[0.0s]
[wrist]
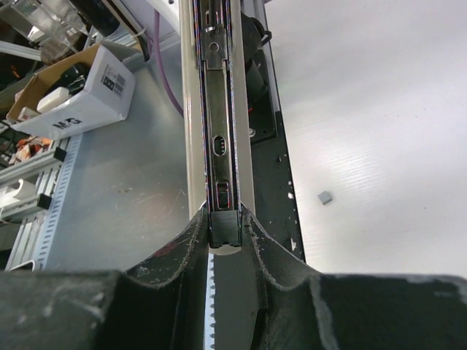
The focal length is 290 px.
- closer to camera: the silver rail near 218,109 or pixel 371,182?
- The silver rail near 218,109
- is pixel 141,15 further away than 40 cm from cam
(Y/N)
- Y
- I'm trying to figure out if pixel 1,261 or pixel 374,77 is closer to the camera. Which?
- Pixel 374,77
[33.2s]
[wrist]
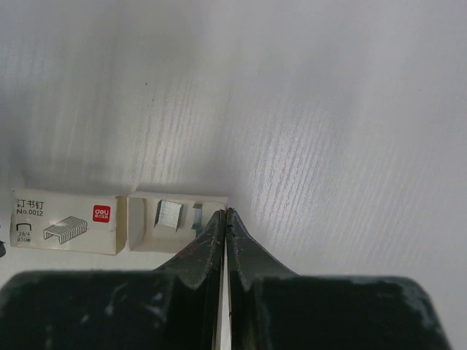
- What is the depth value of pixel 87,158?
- 15.0 cm
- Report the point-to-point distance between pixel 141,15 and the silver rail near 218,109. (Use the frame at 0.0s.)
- 64.9 cm
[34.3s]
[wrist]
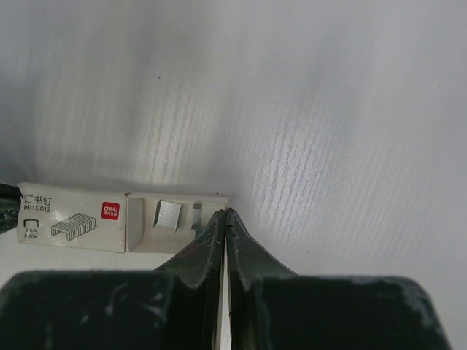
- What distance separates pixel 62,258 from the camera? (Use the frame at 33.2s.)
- 16.1 cm
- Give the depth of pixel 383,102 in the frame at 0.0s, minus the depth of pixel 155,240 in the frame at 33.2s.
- 21.1 cm
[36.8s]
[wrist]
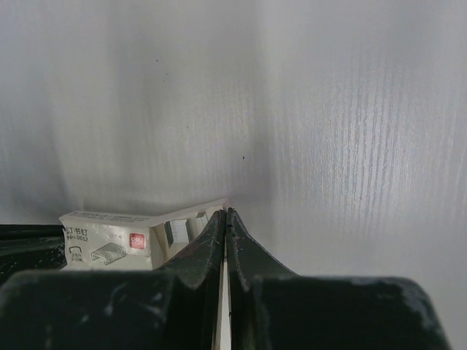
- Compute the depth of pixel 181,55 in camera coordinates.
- 14.3 cm
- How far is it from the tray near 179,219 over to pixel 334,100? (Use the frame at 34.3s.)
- 10.0 cm
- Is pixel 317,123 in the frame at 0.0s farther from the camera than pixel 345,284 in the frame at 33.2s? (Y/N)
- Y
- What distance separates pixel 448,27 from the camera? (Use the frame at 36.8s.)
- 12.0 cm
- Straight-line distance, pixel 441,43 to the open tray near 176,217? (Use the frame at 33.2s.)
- 16.4 cm
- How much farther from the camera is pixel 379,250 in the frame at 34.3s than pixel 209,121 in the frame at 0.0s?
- 2.8 cm
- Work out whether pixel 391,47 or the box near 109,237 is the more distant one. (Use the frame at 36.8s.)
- The box near 109,237
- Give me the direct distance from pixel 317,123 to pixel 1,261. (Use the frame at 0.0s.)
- 67.7 cm
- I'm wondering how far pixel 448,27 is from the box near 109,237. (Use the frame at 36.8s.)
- 18.7 cm
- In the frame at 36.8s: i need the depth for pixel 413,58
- 12.5 cm
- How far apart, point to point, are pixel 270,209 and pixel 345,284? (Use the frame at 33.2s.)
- 12.7 cm
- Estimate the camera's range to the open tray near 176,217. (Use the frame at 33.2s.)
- 15.5 cm
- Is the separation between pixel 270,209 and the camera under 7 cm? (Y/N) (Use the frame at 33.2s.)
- N
